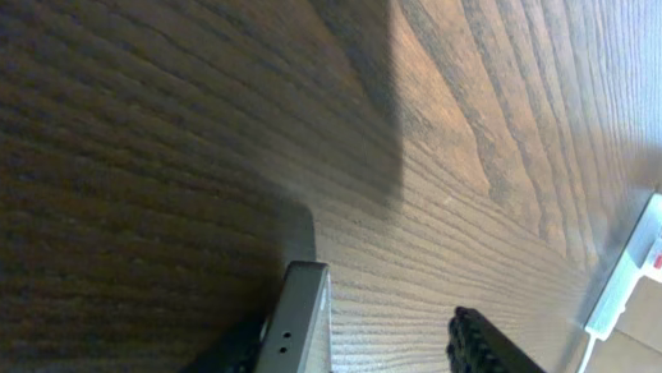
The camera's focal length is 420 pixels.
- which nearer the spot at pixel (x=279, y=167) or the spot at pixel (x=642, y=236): spot at pixel (x=279, y=167)
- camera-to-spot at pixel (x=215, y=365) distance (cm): 7
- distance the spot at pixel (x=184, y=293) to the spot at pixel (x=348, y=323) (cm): 6
